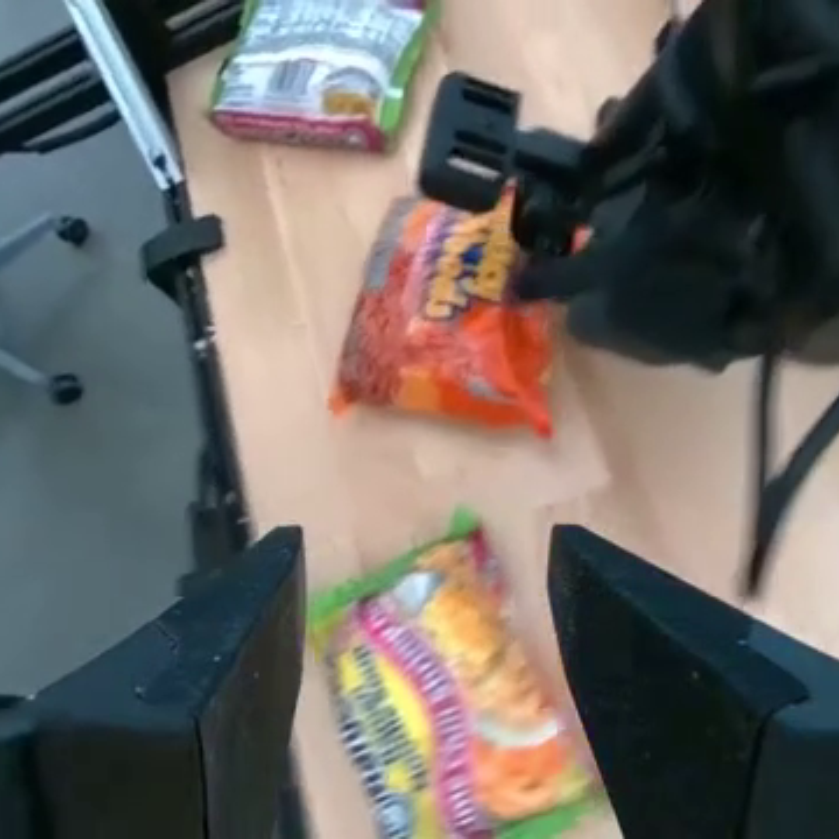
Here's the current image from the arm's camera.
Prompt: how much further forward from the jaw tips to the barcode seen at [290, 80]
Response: Around 0.436 m to go.

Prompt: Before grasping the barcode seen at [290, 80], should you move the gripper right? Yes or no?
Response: no

